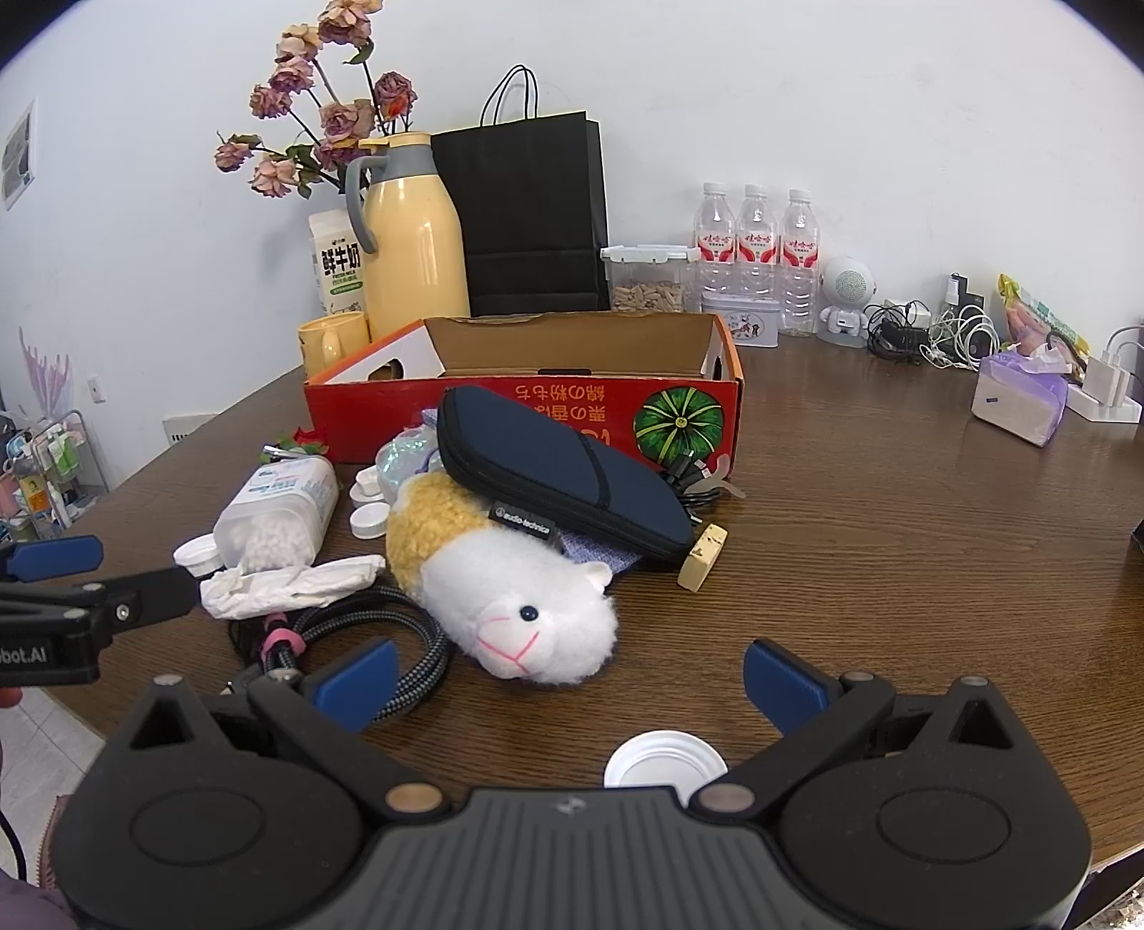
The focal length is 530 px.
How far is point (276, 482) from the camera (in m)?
0.296
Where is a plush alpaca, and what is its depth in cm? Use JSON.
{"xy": [534, 614], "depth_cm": 18.7}
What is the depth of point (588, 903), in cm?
4.0
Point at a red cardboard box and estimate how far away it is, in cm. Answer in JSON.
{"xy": [653, 385], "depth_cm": 32.3}
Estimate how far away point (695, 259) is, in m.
0.649
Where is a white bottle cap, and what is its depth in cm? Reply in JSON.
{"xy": [661, 757], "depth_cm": 16.8}
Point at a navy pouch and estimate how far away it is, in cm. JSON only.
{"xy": [502, 450], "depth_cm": 21.4}
